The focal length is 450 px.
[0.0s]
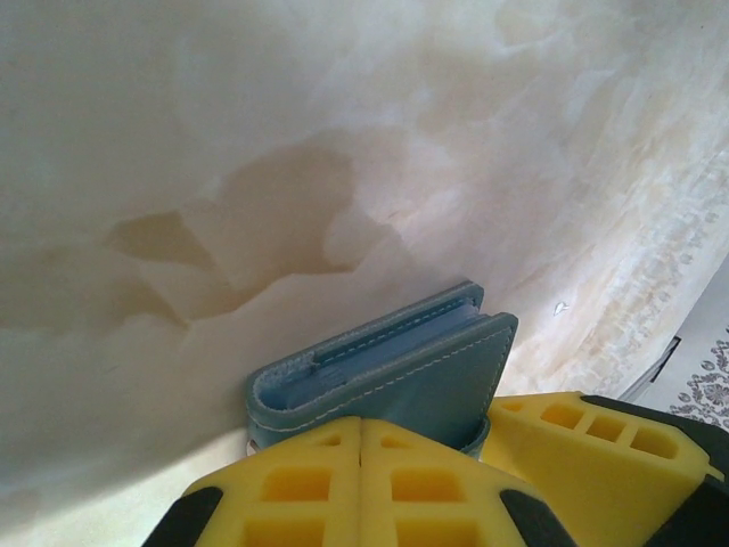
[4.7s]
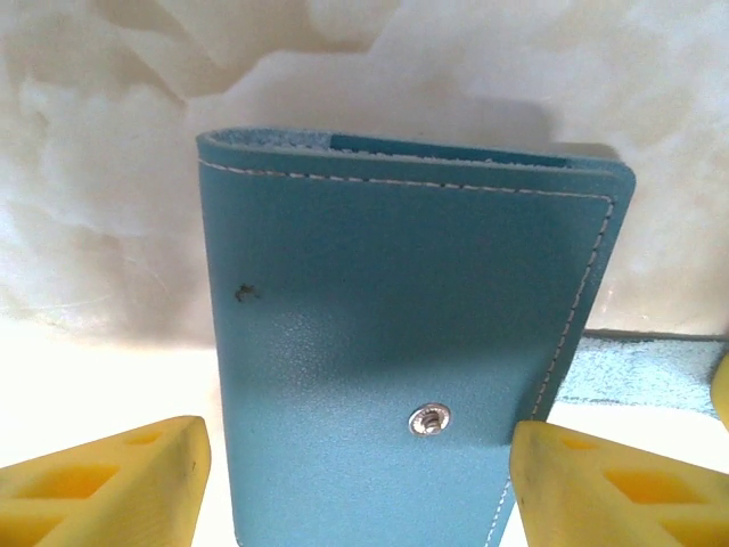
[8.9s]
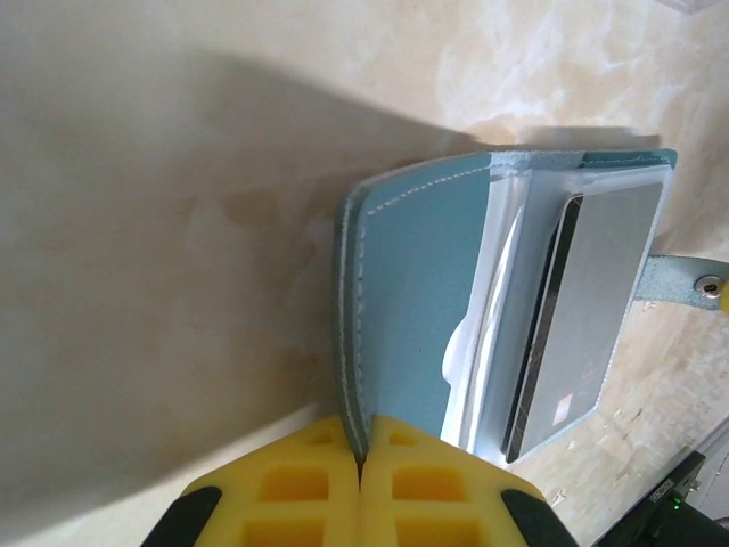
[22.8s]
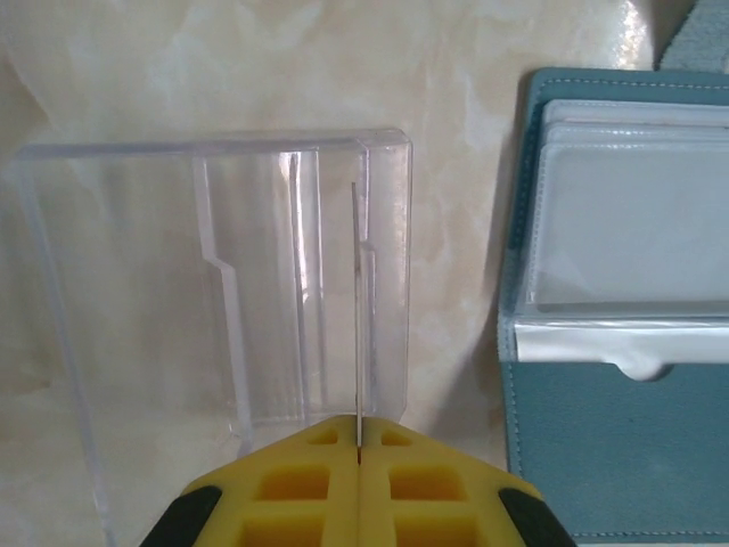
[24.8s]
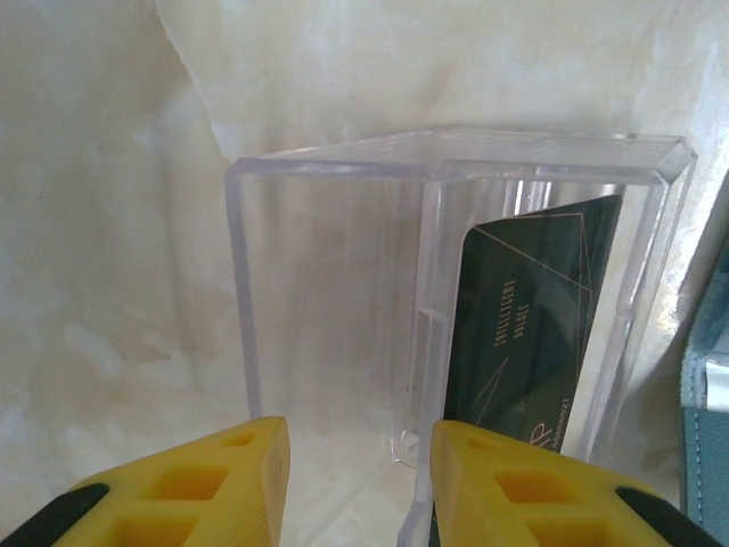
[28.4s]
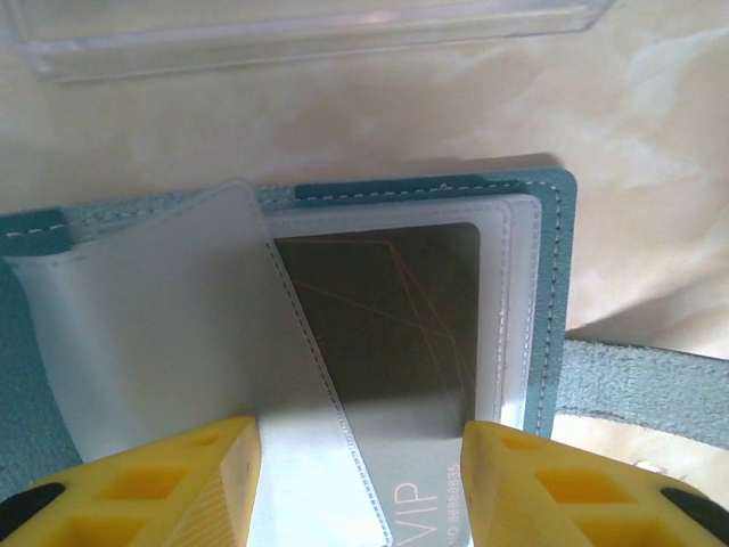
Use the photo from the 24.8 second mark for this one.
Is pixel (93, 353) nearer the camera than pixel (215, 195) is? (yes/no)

no

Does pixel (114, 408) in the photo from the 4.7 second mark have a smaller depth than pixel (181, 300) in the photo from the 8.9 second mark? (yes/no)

no

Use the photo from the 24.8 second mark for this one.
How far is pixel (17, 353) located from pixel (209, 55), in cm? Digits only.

13.8

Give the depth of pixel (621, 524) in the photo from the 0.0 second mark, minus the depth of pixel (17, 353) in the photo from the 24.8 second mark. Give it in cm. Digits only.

-5.1

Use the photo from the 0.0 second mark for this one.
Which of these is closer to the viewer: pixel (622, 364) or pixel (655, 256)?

pixel (655, 256)

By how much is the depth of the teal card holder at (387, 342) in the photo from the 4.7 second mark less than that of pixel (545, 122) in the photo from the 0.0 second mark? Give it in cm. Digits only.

3.0

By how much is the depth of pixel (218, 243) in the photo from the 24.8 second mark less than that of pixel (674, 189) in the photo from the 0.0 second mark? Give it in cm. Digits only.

8.0

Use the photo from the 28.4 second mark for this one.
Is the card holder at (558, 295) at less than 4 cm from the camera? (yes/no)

no

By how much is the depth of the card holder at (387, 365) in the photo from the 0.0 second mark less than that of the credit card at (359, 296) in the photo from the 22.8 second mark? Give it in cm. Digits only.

6.5

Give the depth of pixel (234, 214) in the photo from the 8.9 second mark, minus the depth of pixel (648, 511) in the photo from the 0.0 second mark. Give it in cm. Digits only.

-3.8

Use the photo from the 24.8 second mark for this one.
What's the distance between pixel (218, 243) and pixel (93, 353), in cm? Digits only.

7.2

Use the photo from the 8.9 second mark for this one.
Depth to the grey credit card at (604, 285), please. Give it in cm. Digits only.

13.8

